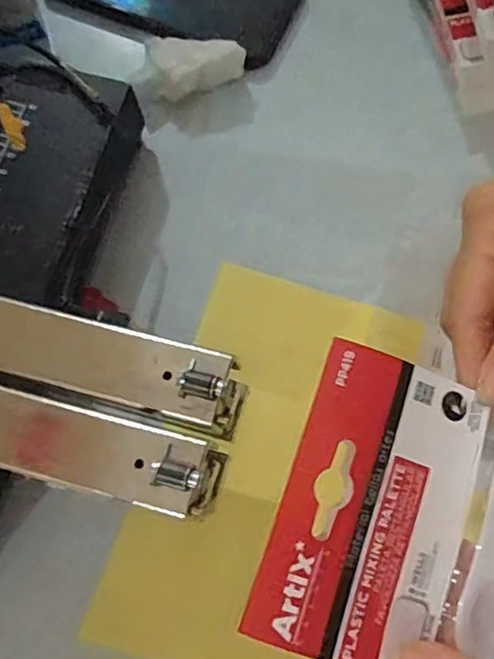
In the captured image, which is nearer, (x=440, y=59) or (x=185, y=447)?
(x=185, y=447)

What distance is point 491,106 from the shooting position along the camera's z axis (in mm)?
350

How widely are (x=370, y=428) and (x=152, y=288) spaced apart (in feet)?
0.565

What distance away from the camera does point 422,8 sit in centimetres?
36.4

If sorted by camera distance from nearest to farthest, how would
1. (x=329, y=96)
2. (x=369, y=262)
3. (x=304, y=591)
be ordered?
1. (x=304, y=591)
2. (x=369, y=262)
3. (x=329, y=96)

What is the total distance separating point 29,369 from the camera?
212 millimetres

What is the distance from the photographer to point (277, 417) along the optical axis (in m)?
0.307

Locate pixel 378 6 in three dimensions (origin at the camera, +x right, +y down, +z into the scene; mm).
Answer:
(87, -215, 374)

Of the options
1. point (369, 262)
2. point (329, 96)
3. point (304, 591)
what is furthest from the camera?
point (329, 96)

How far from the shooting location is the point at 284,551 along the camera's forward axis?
7.47 inches

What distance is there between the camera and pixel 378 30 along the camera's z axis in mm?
370

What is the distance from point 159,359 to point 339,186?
187 millimetres

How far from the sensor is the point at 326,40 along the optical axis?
37.1cm

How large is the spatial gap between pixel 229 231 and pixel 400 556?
0.204 metres

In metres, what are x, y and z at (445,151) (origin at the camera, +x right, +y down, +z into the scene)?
(0.121, -0.109, 0.344)

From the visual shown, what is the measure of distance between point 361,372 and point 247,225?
0.519ft

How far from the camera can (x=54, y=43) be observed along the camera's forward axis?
0.385 metres

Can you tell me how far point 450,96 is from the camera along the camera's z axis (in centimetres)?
35.3

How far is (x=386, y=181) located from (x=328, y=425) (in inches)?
7.60

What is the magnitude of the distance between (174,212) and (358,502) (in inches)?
8.29

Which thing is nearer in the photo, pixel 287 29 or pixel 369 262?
pixel 369 262

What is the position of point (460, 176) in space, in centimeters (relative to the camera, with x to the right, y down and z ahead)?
(12.8, -9.2, 33.8)

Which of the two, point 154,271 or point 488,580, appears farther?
point 154,271
